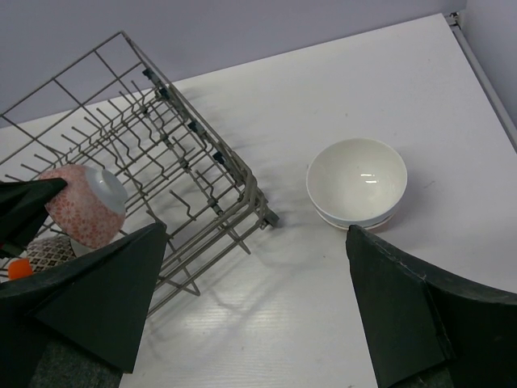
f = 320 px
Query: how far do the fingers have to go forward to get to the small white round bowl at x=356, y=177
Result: 22.7 cm.
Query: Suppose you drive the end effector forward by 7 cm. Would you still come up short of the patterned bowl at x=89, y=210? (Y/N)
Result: Y.
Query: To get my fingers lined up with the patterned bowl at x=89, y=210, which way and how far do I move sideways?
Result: Left 19.6 cm.
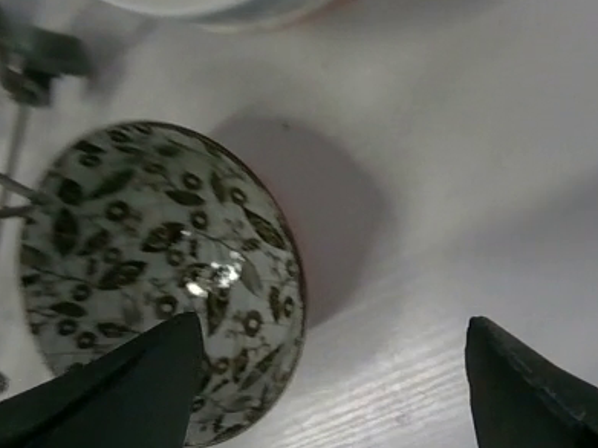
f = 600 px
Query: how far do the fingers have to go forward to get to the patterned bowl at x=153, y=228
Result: 8.9 cm.
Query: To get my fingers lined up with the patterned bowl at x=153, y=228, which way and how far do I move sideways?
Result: Left 7.9 cm.
